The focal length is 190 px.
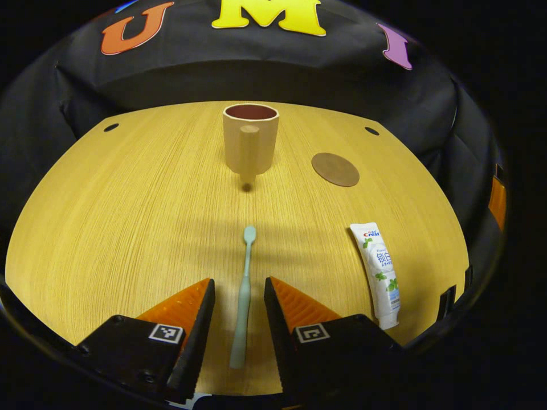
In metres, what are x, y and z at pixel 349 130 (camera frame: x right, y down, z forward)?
(0.216, -0.229, 0.431)

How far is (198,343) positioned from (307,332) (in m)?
0.056

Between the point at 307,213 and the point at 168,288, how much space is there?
0.187 m

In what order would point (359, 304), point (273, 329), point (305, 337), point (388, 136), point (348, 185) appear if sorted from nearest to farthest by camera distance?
point (305, 337) → point (273, 329) → point (359, 304) → point (348, 185) → point (388, 136)

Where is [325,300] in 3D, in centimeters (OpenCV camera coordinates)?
(5.7, 10.9, 15.8)

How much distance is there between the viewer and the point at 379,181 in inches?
11.81

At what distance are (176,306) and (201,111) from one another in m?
0.490

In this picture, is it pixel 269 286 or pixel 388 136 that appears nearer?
pixel 269 286

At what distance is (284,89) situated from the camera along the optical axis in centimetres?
45.7

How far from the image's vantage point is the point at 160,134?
1.010 feet

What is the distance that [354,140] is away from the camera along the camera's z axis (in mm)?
392

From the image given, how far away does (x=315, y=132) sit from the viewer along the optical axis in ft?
1.237

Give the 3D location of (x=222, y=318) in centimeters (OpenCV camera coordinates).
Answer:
(-4.2, 11.8, 13.2)

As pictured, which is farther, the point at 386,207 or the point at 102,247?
the point at 386,207

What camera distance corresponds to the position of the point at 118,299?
0.112 meters

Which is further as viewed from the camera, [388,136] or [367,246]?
[388,136]

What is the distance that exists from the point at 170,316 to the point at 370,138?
22.25 inches

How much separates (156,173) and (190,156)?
0.214 feet

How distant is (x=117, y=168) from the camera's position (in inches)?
8.96

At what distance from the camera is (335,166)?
11.86 inches

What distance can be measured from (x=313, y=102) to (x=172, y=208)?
0.562 m

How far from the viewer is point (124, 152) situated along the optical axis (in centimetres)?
25.8

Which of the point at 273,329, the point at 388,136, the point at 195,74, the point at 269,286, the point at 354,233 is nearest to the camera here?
the point at 273,329
